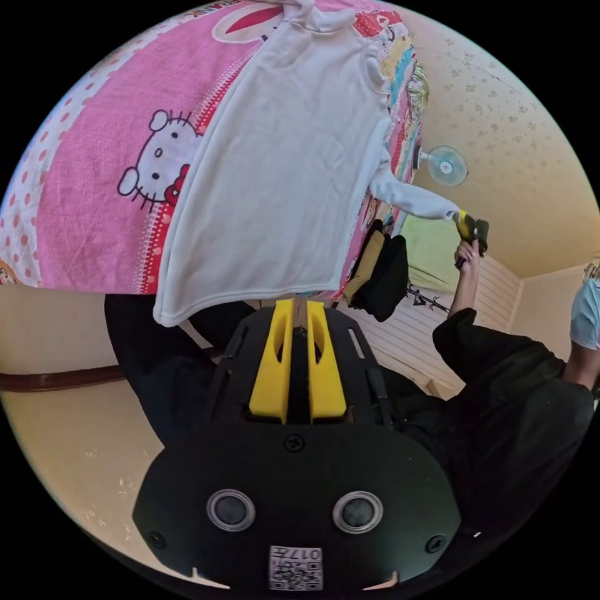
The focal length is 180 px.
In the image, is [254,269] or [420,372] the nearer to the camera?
[254,269]

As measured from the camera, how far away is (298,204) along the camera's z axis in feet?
0.805

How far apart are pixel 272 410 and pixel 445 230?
2.587 metres

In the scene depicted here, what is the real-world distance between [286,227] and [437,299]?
2.493m

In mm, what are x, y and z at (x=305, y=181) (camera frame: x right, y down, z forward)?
(3, -192, 230)

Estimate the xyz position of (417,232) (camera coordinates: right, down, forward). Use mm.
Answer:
(1374, -893, 1726)

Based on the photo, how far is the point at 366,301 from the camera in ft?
2.305

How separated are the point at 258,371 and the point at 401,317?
2589 millimetres

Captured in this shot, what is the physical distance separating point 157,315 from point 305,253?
10.67 inches

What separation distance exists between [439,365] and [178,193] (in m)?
2.977

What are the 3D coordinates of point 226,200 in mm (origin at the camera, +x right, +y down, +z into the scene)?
(-79, -109, 150)

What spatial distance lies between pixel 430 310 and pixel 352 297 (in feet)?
6.514

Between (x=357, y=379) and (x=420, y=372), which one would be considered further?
(x=420, y=372)

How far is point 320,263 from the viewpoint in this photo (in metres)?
0.413

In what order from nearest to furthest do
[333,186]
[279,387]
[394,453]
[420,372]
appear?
[394,453], [279,387], [333,186], [420,372]

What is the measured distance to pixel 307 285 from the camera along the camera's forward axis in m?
0.425

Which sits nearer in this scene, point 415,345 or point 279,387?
point 279,387

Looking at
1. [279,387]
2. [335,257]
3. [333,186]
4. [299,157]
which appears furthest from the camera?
[335,257]

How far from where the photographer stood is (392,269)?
0.660 m

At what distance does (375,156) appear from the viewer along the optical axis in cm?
33.8

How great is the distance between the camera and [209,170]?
0.382 ft

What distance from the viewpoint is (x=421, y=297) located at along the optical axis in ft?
6.572

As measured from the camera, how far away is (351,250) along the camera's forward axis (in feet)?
1.848
